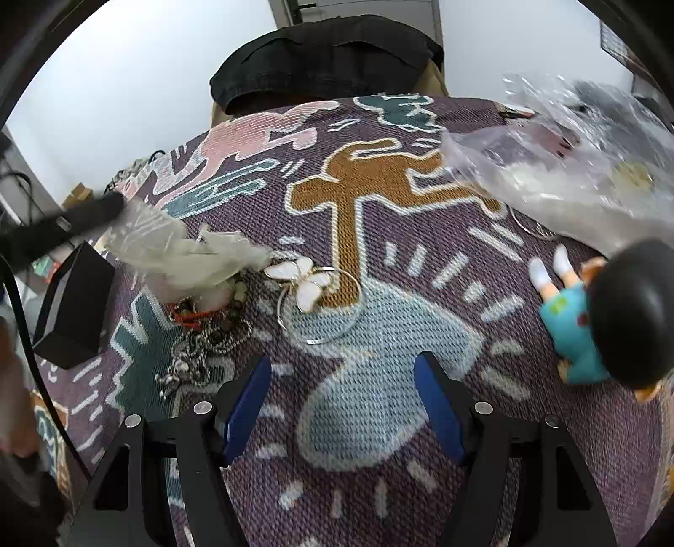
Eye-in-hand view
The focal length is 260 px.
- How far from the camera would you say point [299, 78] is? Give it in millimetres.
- 393 millimetres
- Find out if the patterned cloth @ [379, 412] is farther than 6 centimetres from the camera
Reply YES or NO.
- YES
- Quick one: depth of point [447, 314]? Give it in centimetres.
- 13.1 centimetres
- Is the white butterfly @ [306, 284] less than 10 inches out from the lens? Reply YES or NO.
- YES
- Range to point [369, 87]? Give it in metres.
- 0.363 metres
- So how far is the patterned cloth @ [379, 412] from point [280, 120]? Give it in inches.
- 13.8 inches
